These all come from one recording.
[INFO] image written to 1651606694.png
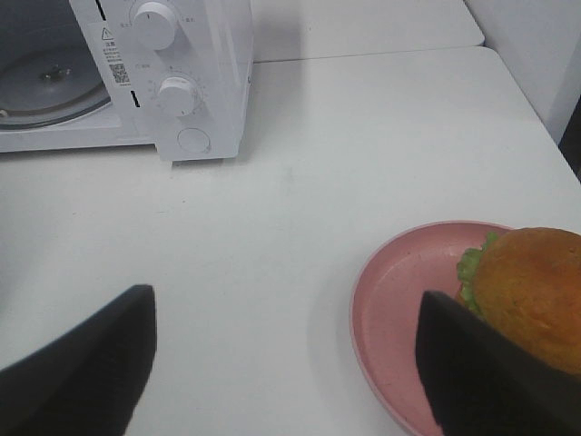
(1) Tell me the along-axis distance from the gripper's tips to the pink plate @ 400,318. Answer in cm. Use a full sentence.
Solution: The axial distance from the jaws to the pink plate @ 400,318 is 21.5 cm.
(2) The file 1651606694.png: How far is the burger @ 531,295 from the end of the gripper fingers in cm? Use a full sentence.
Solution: The separation between the fingertips and the burger @ 531,295 measures 22.5 cm.
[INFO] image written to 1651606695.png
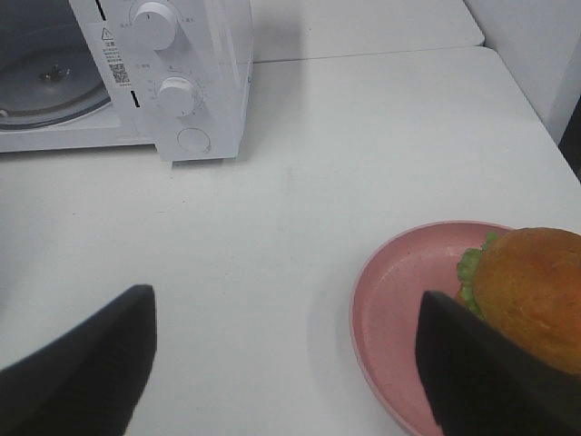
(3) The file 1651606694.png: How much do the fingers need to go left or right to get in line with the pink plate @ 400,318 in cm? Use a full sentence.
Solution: The left/right gap between the gripper fingers and the pink plate @ 400,318 measures 9.4 cm to the right.
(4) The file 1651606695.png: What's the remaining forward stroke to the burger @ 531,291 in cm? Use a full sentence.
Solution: The remaining forward travel before the fingers are even with the burger @ 531,291 is 14.3 cm.
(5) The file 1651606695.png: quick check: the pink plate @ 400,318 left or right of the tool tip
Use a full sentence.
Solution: The pink plate @ 400,318 lies to the gripper's right.
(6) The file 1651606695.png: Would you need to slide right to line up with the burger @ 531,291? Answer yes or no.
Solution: yes
